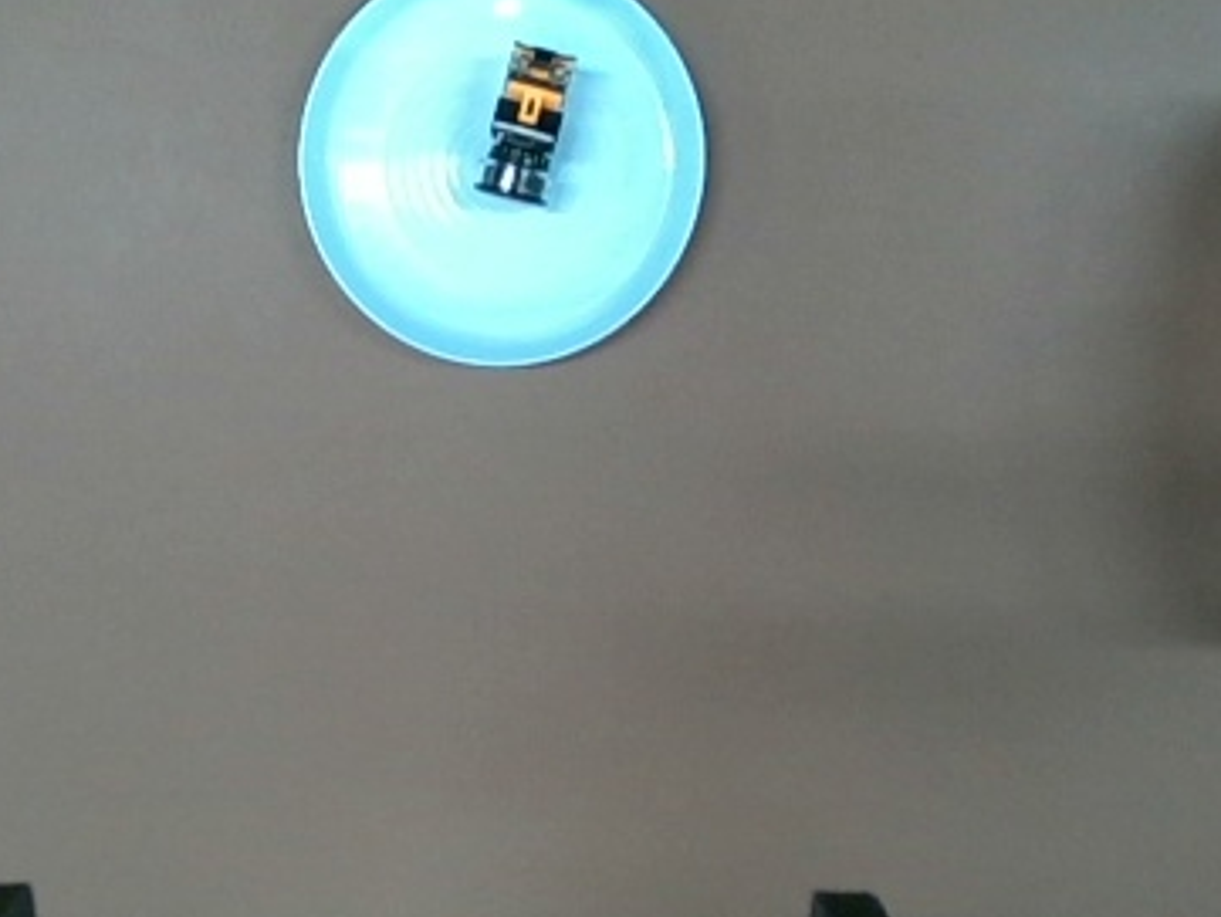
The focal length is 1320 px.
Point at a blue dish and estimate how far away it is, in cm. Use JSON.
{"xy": [488, 282], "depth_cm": 61.1}
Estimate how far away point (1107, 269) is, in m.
0.605
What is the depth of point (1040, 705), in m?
0.633
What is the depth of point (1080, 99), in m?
0.595
